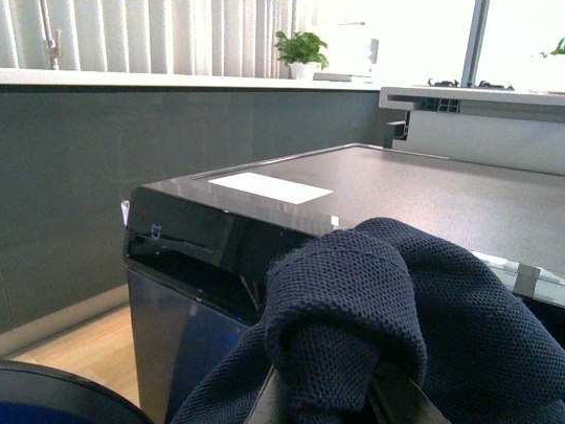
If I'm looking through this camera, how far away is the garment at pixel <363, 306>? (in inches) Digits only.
2.7
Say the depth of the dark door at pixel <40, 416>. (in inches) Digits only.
15.0
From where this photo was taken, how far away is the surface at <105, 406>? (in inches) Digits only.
16.8
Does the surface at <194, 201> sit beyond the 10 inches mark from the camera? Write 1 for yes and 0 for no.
1
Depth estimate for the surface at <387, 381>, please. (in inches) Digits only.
2.8
